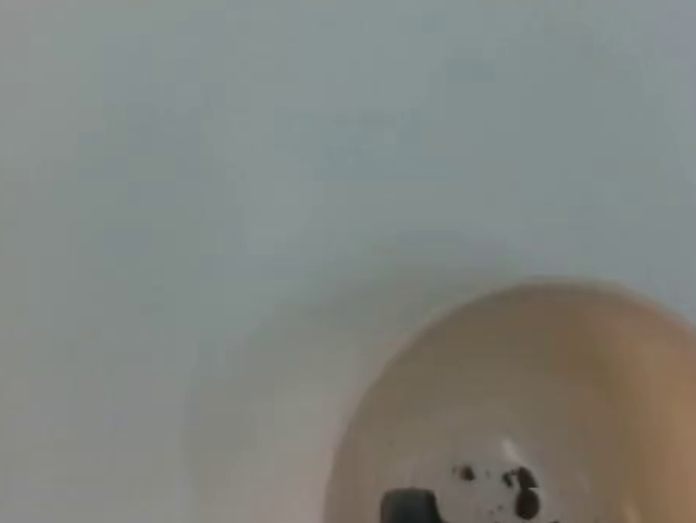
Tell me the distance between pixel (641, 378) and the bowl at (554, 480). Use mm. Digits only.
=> 55
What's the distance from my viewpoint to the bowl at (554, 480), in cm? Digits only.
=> 32.0
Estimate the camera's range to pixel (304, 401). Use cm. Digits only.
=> 30.5
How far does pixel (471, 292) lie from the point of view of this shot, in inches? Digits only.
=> 13.1
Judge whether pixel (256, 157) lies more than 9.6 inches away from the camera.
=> yes
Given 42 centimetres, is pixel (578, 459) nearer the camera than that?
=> yes
